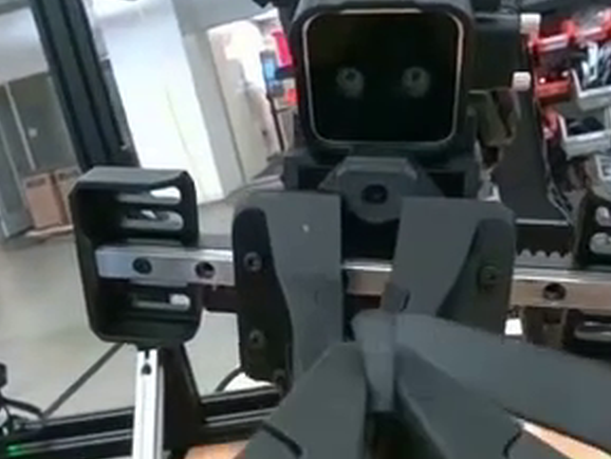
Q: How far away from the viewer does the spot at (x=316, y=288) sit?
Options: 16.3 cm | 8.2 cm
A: 16.3 cm
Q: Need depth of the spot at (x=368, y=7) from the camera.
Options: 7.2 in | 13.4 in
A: 7.2 in
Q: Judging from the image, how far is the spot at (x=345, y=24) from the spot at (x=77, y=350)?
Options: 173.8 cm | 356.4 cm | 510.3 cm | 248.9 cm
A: 356.4 cm
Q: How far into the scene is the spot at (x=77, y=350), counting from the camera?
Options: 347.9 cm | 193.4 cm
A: 347.9 cm
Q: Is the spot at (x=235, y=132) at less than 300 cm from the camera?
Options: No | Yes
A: No
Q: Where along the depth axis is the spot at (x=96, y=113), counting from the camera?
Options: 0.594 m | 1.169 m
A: 0.594 m
